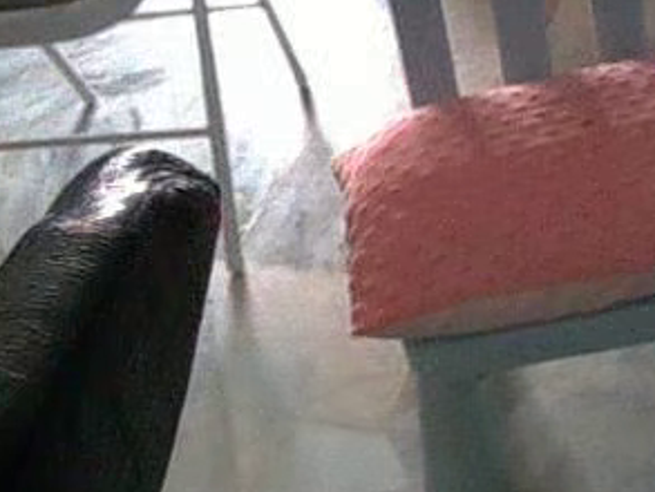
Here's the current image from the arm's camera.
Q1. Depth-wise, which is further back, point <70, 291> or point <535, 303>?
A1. point <535, 303>

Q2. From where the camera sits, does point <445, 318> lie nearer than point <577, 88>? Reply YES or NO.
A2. YES

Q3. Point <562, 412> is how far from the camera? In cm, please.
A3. around 92.0cm

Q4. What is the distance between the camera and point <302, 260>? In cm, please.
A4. around 115.4cm

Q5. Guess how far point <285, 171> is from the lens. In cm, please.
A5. around 128.7cm

